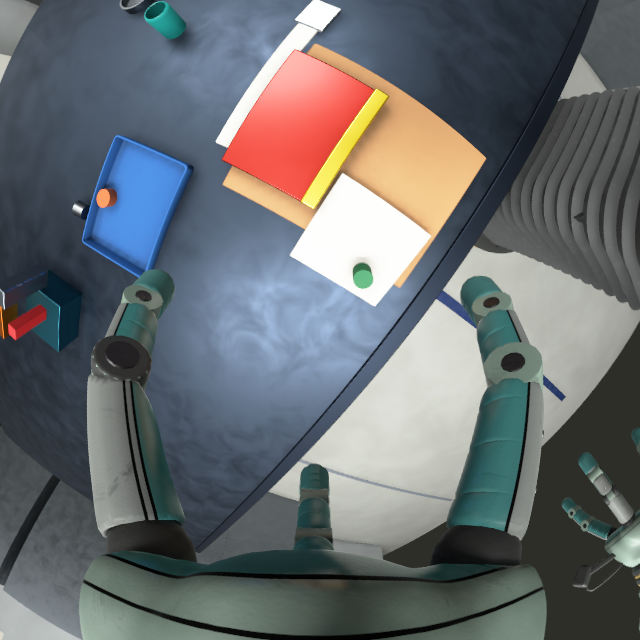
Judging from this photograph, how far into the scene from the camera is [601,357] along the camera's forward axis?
1.409 meters

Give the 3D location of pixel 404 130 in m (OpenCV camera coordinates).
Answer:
(0.092, -0.207, 0.256)

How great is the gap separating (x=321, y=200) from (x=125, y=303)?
0.251m

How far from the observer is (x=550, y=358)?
138.3cm

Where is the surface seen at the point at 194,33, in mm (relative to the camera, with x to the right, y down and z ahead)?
(-151, -345, 196)

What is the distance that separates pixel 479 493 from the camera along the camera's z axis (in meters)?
0.043

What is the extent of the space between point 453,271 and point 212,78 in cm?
37.2

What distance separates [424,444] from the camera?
1.630m

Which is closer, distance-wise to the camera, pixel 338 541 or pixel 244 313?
pixel 244 313

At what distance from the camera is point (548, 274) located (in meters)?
1.160

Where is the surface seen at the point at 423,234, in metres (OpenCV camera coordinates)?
(0.115, -0.095, 0.295)

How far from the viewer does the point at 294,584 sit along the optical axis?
19 mm

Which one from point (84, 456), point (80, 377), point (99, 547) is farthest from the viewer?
point (99, 547)

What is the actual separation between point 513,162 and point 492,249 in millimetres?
721

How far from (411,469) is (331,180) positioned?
6.546 ft

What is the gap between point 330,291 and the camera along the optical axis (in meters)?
0.340

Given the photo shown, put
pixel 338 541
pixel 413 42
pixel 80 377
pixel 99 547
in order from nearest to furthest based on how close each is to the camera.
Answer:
1. pixel 413 42
2. pixel 80 377
3. pixel 99 547
4. pixel 338 541

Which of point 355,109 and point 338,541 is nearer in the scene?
point 355,109

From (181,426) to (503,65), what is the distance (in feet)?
2.428

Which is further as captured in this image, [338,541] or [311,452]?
[338,541]

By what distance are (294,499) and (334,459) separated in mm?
606

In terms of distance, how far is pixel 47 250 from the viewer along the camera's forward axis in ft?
0.986

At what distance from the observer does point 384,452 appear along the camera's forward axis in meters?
1.646
